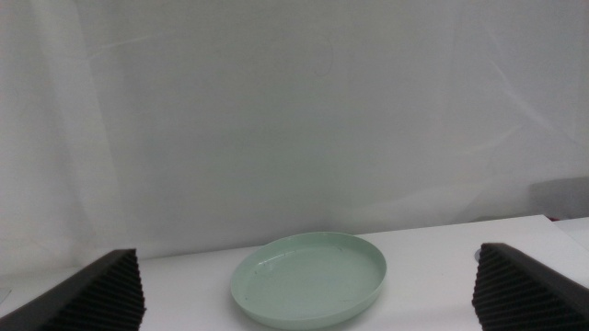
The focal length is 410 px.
remaining gripper advance to the green bowl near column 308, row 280? Use centimetres. Approx. 32.8cm.
